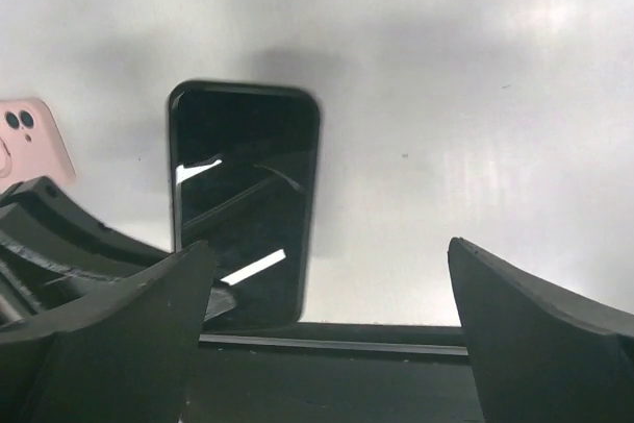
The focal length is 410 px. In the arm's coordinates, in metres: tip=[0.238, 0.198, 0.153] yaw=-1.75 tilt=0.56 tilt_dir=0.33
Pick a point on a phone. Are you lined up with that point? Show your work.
Phone: at (33, 152)
Spot straight below the gripper: (394, 148)
Offset right in the picture: about -0.324 m
Offset up in the picture: about -0.025 m
Picture right, in the arm's axes = (cos(yaw), sin(yaw)) = (cos(-1.75), sin(-1.75)) = (-0.178, -0.984)
Picture up, in the arm's axes = (-sin(yaw), cos(yaw)) = (0.984, -0.178)
Move = offset right * picture right + offset up * picture up = -0.324 * (-0.178, -0.984) + (-0.025) * (0.984, -0.178) = (0.033, 0.323) m
Target = tip + move = (0.238, 0.198) + (0.033, 0.323) = (0.271, 0.521) m
Distance to move = sqrt(0.033^2 + 0.323^2) = 0.325 m
Lined up (within 0.02 m)? 0.325 >= 0.02, so no
